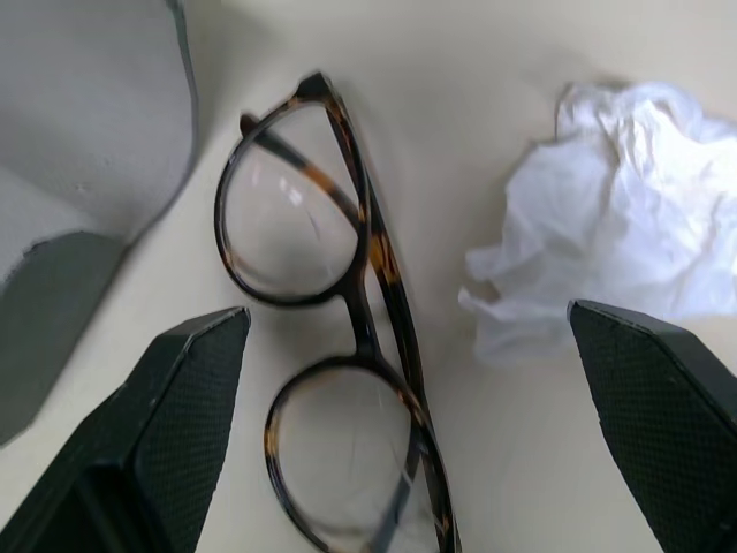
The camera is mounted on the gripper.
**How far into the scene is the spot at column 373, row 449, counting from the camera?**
~12.5 centimeters

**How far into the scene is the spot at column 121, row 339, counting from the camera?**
~12.5 centimeters

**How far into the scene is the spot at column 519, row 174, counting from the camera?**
~13.0 centimeters

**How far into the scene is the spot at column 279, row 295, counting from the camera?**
~12.9 centimeters

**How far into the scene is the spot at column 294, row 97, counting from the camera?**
~13.5 centimeters

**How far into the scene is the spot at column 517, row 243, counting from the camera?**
~12.5 centimeters

